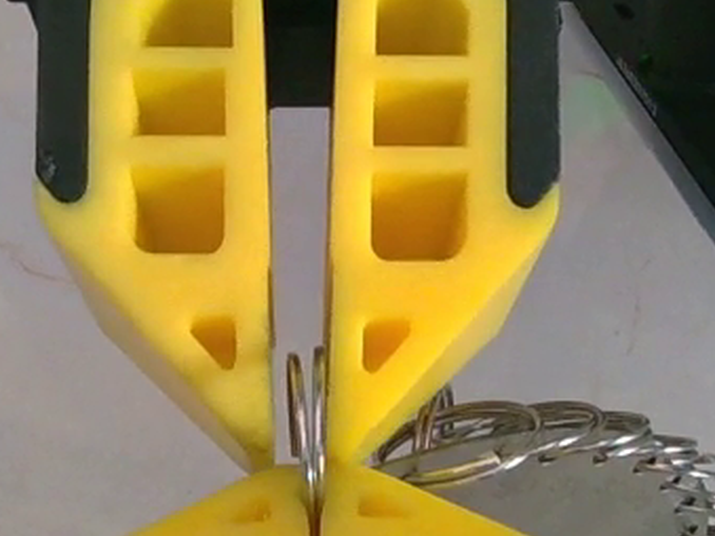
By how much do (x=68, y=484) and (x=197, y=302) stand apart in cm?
20.7

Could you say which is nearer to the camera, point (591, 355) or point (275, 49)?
point (275, 49)

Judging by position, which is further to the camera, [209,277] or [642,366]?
[642,366]

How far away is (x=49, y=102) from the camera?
9.4 cm

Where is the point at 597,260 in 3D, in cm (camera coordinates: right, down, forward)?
(8.8, -0.3, 31.4)

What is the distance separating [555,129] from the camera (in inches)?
3.82

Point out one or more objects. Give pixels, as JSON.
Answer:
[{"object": "small wire ring", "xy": [306, 412]}, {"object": "grey toothed ring", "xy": [581, 494]}]

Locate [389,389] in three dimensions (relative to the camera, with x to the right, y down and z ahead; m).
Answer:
(0.003, 0.013, 0.093)

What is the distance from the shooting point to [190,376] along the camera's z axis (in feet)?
0.300

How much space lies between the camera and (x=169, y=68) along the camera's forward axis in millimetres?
95

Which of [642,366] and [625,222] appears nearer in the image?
[642,366]

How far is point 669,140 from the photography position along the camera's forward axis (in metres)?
0.355

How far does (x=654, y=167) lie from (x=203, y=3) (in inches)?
11.03

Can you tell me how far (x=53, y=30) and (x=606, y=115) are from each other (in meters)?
0.316

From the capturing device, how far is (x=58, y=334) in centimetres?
31.9

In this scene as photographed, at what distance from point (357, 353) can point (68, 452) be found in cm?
21.9

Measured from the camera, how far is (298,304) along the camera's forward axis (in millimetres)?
316

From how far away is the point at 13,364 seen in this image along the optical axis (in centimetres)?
31.1
